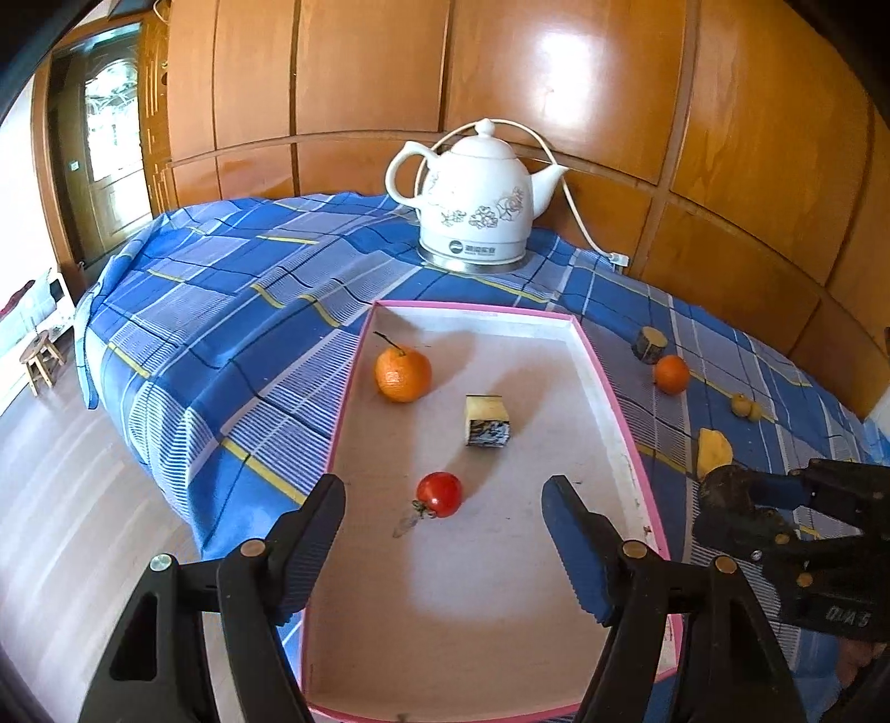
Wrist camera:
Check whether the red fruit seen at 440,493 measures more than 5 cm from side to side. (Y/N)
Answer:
N.
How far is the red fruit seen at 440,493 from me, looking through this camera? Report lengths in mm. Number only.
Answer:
175
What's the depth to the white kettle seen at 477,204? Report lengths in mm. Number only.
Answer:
352
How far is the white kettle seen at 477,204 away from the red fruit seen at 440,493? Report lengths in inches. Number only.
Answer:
12.7
